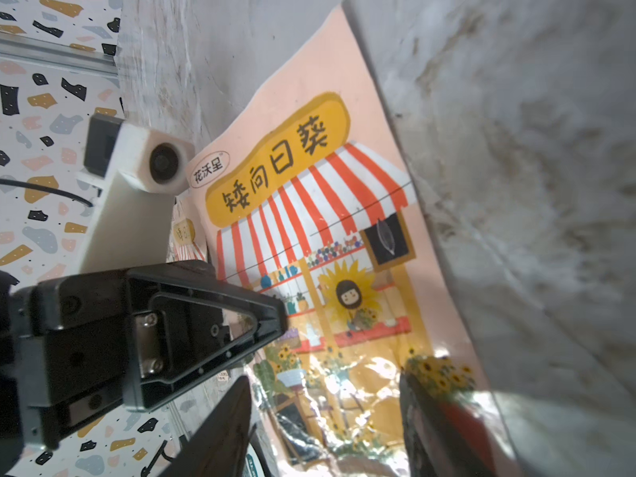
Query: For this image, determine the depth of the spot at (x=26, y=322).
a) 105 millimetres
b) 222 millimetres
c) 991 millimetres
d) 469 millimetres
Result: a
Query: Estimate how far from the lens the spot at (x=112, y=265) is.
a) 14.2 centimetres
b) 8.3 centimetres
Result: a
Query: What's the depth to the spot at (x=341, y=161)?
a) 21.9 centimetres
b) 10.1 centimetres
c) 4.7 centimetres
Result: b
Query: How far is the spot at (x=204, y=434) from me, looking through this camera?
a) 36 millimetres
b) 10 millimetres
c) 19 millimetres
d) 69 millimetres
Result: d
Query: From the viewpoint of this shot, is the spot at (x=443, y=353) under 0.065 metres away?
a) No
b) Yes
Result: a
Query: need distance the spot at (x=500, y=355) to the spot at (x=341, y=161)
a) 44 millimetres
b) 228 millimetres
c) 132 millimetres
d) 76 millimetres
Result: d
